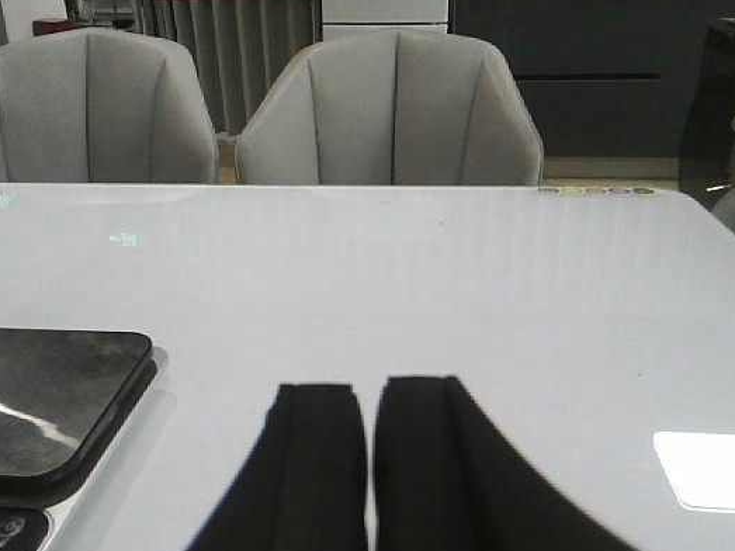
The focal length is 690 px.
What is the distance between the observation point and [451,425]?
0.356 ft

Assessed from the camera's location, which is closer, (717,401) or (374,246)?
(717,401)

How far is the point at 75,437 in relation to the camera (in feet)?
1.213

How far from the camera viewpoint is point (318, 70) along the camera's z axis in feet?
3.751

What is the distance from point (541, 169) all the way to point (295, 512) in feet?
3.261

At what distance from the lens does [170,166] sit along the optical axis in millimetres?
1125

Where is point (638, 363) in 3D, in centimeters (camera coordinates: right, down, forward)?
(19.2, 6.2, 50.1)

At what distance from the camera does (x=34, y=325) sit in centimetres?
56.0

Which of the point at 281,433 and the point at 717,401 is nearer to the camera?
the point at 281,433

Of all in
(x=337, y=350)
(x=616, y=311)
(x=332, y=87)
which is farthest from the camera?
(x=332, y=87)

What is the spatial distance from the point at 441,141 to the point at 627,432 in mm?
765

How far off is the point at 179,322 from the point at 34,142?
783mm

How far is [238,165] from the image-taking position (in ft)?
3.590

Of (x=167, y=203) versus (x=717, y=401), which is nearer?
(x=717, y=401)

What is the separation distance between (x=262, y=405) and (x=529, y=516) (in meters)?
0.392

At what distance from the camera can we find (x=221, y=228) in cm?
75.4

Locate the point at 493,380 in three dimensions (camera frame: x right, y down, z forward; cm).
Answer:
(8.7, 7.2, 48.3)

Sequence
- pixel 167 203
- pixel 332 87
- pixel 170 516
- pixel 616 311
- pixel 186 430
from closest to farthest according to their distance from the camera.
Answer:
1. pixel 170 516
2. pixel 186 430
3. pixel 616 311
4. pixel 167 203
5. pixel 332 87

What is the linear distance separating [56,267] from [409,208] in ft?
1.256

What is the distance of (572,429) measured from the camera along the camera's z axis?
0.434 m

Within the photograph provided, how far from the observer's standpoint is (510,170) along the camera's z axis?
3.402 feet

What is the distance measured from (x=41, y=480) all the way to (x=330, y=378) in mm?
196

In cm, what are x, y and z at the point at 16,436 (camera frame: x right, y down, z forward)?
(-18.7, 8.5, 37.1)
